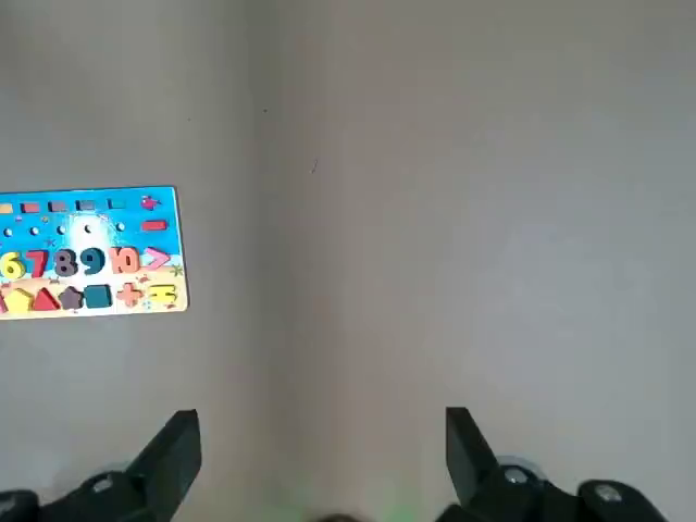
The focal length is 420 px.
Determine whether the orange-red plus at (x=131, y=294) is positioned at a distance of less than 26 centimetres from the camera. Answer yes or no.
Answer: No.
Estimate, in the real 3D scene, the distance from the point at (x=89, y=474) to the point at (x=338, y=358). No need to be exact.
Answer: 44 centimetres.
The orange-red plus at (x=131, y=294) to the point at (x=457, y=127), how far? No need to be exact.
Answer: 52 centimetres.
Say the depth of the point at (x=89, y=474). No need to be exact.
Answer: 66 centimetres.
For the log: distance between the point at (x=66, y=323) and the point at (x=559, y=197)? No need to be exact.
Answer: 73 centimetres.
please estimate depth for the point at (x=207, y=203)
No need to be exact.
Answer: 59 centimetres.
